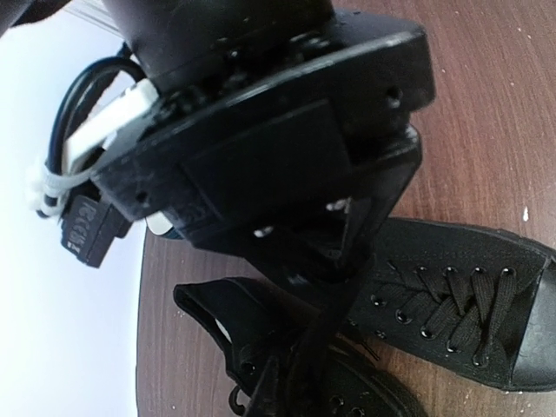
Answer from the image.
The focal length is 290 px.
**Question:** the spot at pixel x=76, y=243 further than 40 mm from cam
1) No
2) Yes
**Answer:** 2

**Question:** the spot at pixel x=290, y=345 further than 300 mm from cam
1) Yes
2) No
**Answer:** 2

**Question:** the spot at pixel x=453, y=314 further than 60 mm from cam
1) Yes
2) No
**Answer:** 1

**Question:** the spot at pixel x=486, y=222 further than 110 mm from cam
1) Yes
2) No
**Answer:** 1

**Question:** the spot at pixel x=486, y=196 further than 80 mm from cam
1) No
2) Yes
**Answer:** 2

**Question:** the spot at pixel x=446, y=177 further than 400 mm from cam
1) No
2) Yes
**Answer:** 1

